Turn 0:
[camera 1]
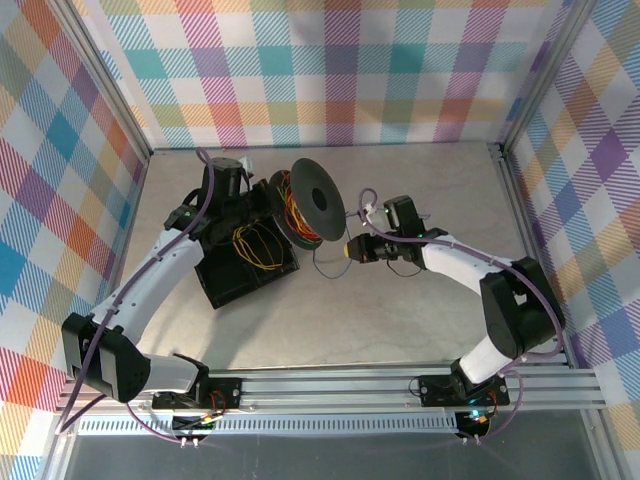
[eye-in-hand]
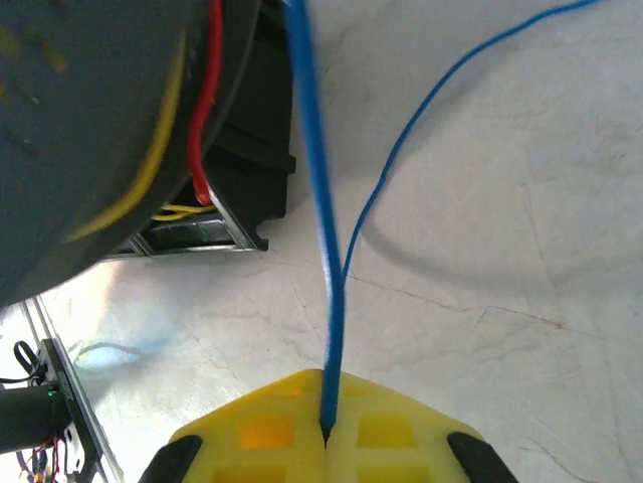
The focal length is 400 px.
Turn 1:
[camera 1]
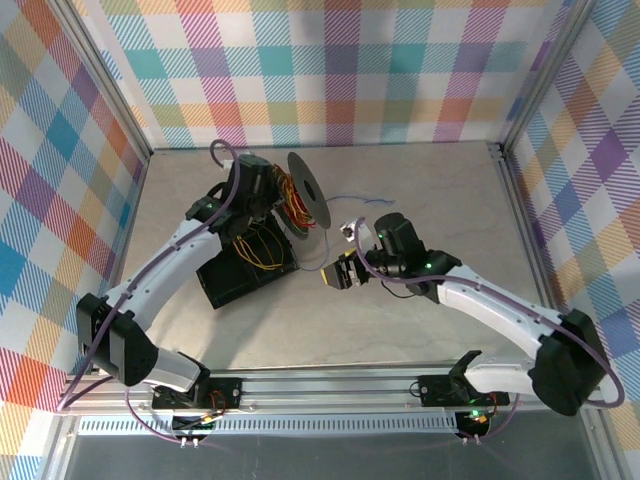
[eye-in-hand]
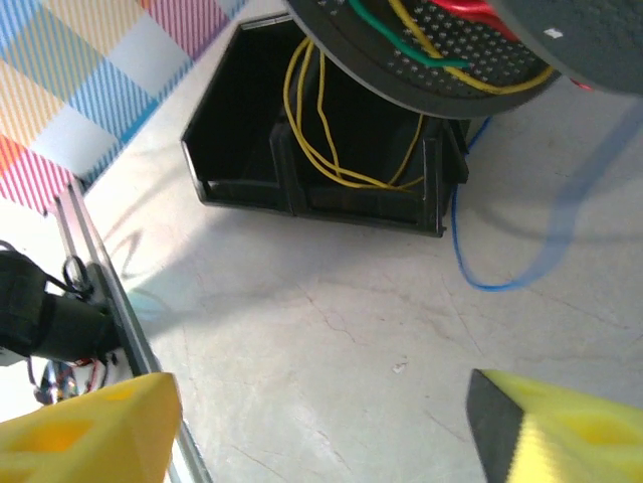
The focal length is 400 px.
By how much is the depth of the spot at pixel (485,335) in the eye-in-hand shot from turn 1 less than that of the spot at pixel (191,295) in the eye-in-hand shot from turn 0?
6.3 centimetres

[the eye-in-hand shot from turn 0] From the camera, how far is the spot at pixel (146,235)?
around 27.8 centimetres

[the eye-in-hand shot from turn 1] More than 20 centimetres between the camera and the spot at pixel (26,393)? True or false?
true

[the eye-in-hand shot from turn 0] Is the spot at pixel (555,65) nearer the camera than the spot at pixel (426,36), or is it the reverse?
the spot at pixel (555,65)

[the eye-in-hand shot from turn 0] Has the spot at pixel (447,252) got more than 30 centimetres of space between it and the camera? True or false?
false

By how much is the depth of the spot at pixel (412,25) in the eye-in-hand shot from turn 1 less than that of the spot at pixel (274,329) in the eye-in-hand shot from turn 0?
11.0 centimetres

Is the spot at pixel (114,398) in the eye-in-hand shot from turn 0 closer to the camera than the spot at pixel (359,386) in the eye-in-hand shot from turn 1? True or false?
false

